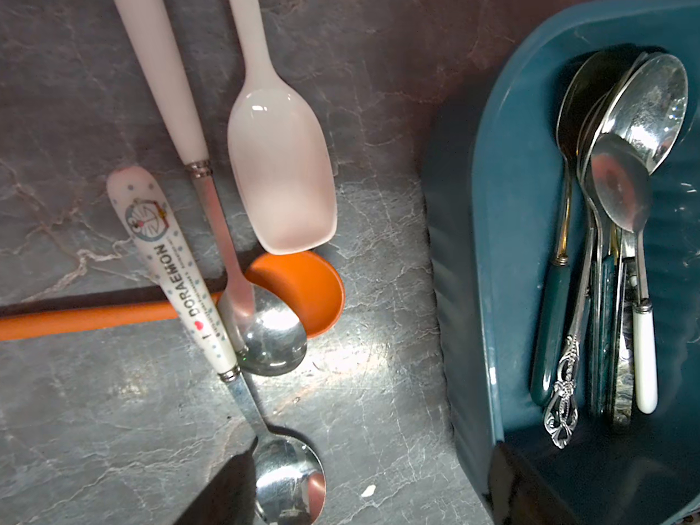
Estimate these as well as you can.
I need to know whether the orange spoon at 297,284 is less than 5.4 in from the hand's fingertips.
yes
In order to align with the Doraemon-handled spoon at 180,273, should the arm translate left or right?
From the hand's current position, the Doraemon-handled spoon at 180,273 is to the left.
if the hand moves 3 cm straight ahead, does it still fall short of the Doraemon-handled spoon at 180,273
yes
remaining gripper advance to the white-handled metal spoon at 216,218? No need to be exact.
Depth-wise, along the approach, the white-handled metal spoon at 216,218 lies in front of the fingers by 8 cm.
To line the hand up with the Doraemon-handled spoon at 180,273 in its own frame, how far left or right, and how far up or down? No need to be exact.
Aligning the claw with the Doraemon-handled spoon at 180,273 in the gripper's frame takes 7 cm to the left and 2 cm up.
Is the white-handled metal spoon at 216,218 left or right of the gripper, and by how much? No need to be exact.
The off-center distance of the white-handled metal spoon at 216,218 from the gripper centerline is 6 cm to the left.
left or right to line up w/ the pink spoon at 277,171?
Measured against the claw, the pink spoon at 277,171 lies left.
